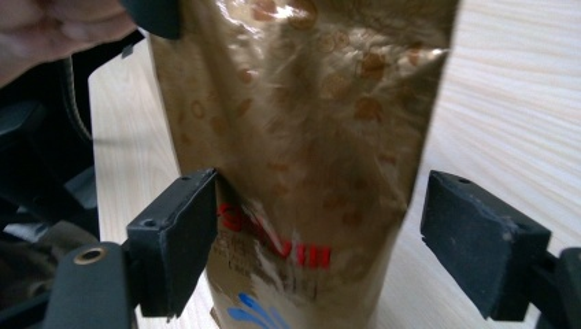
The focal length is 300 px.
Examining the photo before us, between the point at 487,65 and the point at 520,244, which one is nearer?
the point at 520,244

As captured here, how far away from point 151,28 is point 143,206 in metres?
0.221

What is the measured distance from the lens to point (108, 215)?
11.19 inches

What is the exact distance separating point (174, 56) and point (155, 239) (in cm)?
5.7

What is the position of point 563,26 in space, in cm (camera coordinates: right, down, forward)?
(21.3, -10.7, 23.1)

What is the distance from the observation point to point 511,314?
0.068m

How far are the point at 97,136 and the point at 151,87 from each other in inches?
3.96

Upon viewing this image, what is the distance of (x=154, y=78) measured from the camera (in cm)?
44.8

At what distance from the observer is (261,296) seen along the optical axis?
0.106 m

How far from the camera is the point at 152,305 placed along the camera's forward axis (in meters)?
0.068

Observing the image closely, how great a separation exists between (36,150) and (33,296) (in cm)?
26.4

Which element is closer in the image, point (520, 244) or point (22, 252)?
point (520, 244)

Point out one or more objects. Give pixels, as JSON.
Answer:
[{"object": "pouch", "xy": [302, 137]}]

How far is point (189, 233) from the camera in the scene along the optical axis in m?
0.076

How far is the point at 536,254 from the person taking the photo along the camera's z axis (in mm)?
64

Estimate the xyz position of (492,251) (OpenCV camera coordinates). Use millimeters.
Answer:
(47, 20, 69)

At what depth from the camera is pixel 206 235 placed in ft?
0.282

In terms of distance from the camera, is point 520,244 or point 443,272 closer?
point 520,244
